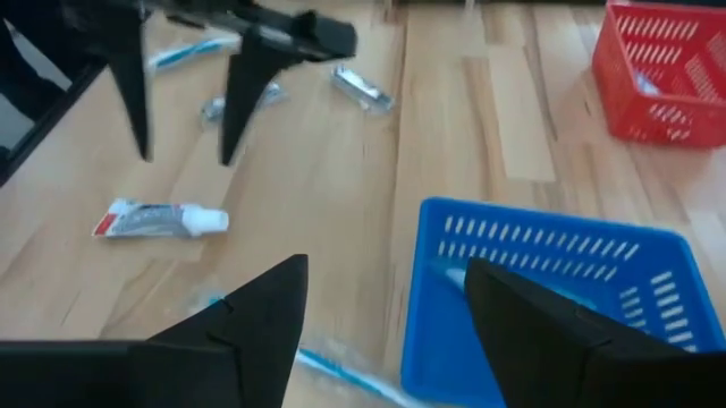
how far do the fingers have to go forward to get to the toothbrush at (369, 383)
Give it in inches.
2.7
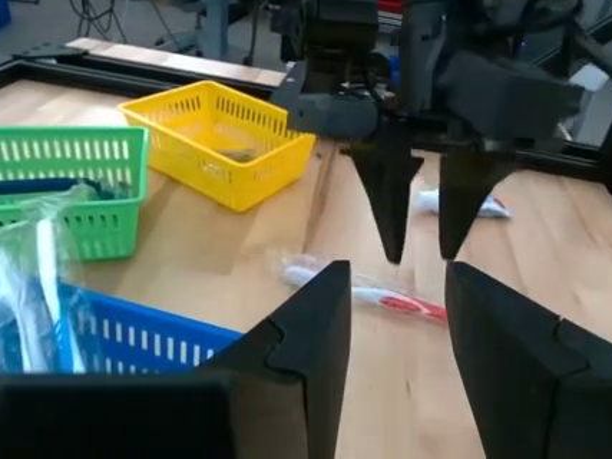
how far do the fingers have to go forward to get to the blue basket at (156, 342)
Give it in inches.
3.8
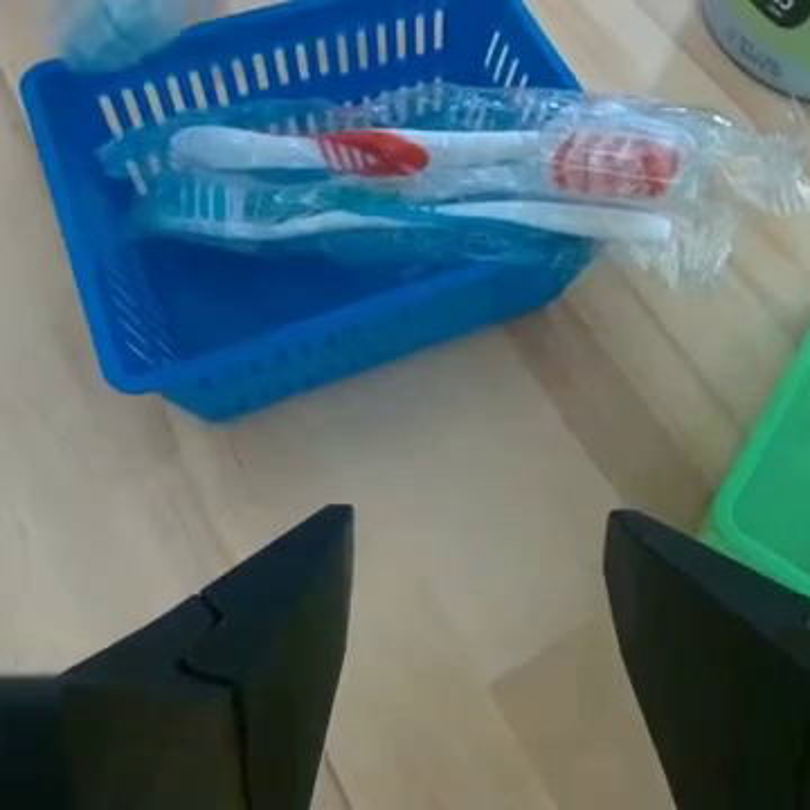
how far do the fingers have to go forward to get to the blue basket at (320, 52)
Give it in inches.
6.7
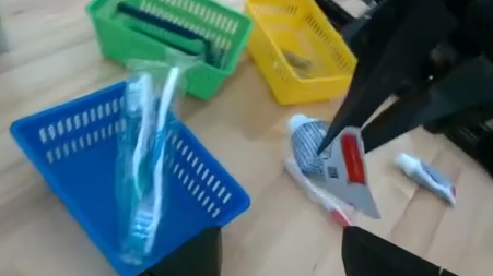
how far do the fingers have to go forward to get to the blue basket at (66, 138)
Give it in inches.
7.4
